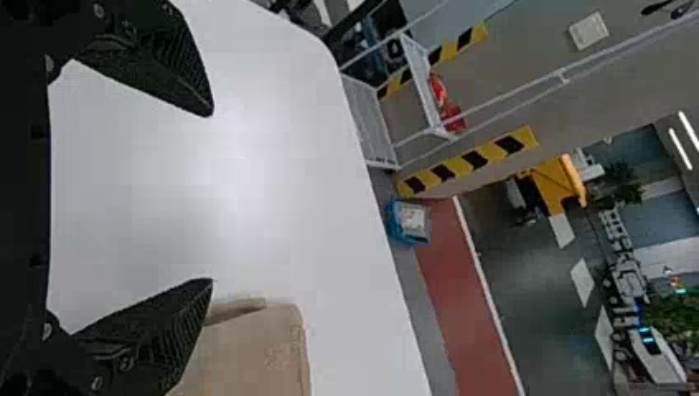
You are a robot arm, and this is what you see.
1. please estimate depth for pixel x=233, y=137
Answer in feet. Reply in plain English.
The camera is 0.9 feet from pixel x=233, y=137.
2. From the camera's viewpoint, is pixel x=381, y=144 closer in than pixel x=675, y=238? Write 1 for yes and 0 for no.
1
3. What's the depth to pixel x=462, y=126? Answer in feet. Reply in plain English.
Maybe 5.6 feet.
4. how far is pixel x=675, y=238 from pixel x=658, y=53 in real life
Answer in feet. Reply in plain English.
About 40.3 feet, straight-line.
